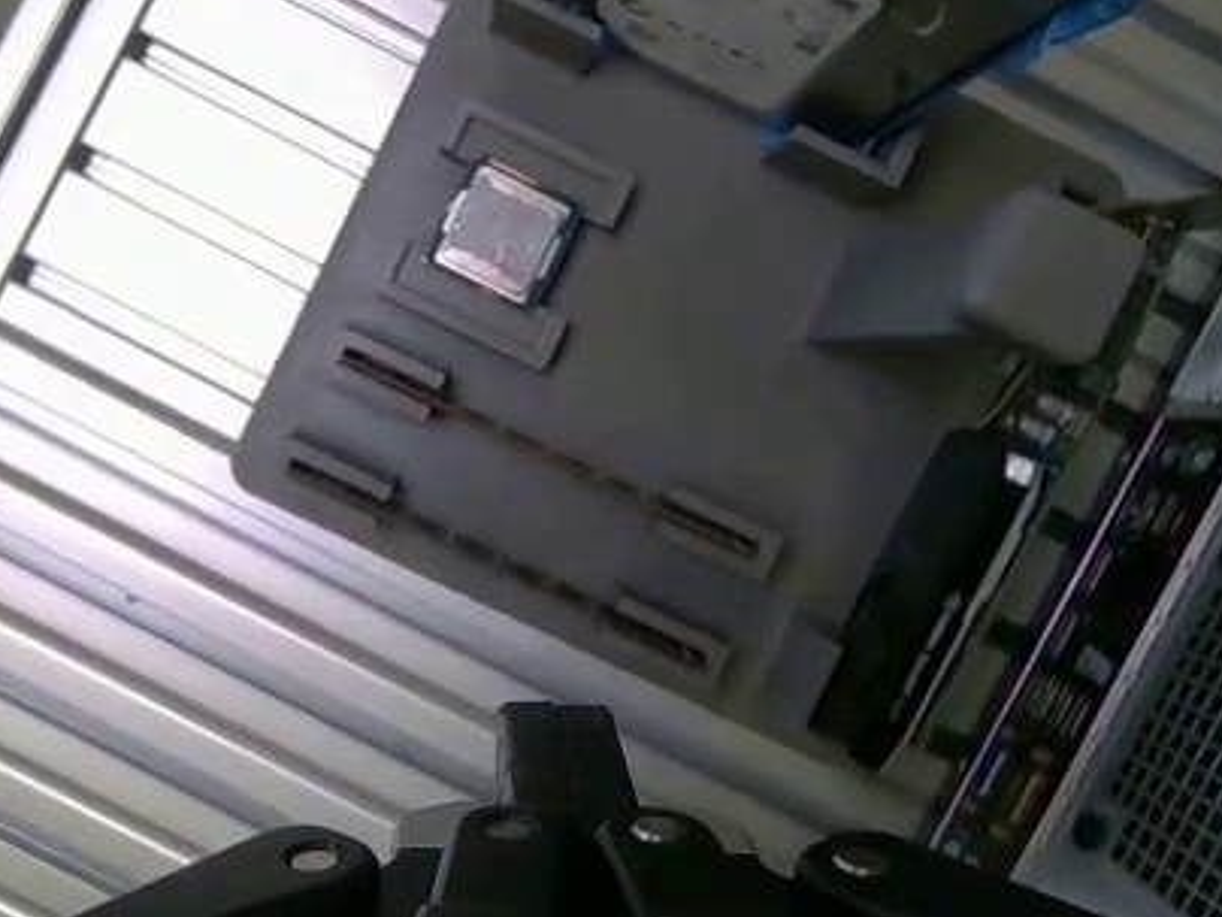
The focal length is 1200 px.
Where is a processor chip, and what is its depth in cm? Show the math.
Location: (506, 231)
Edge pixels: (452, 206), (555, 263)
Apparent size = sqrt((555 - 452)^2 + (263 - 206)^2) = 118 px
Real size ≈ 3.5 cm
Depth = focal length * real size / apparent size = 1200 * 3.5 / 118 = 35.6 cm
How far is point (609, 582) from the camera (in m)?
0.367
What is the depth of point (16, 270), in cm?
37.2
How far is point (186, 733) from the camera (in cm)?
37.5
